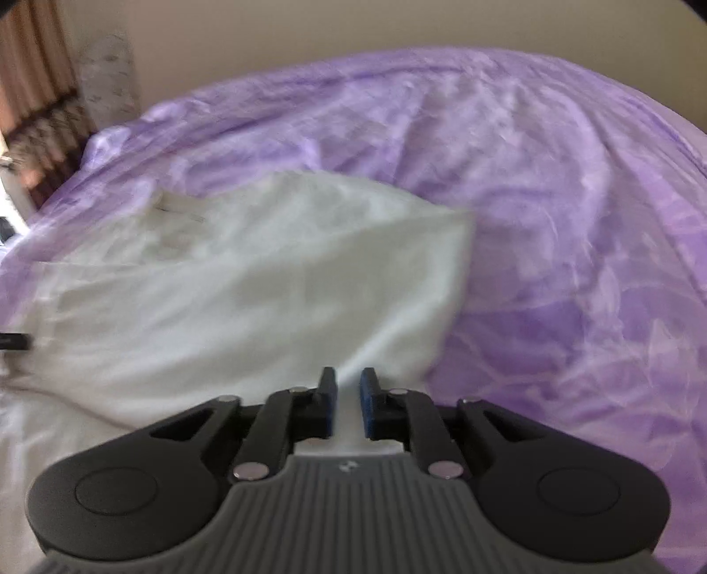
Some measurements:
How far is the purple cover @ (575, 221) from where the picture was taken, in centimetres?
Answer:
22.7 centimetres.
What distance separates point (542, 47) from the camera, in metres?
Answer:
1.054 metres.
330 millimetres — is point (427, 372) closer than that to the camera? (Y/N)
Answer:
Y.
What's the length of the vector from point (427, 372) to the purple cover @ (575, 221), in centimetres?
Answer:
18.6 centimetres.
